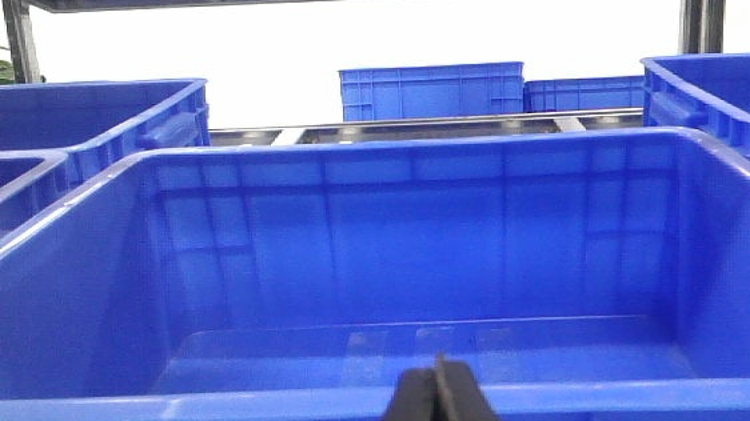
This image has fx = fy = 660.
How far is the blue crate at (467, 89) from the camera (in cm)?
155.5
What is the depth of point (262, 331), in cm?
56.2
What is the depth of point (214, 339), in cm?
55.4
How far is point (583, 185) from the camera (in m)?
0.511
